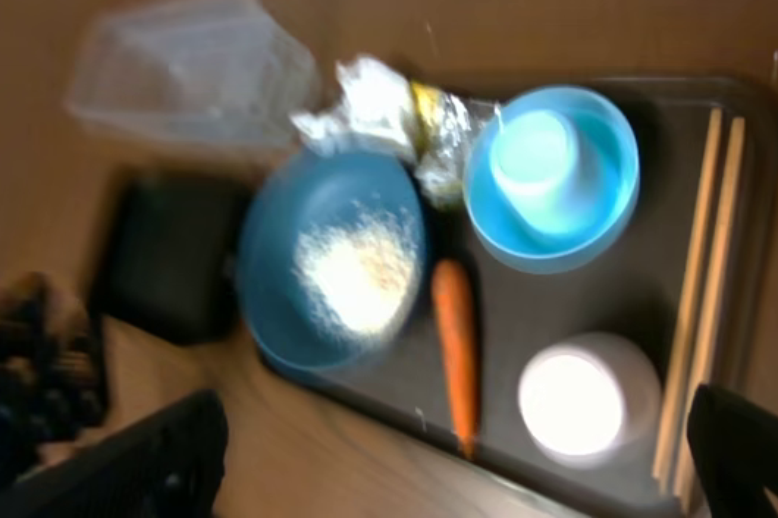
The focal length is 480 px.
the small white cup at (543,166) - width (centimeters) = 5.7
the small white cup at (543,166) estimated length (centimeters) = 8.5
less depth (the small white cup at (543,166) vs the orange carrot) = small white cup
3D dist the small white cup at (543,166) to the orange carrot at (452,295) (centimeters) = 12.8
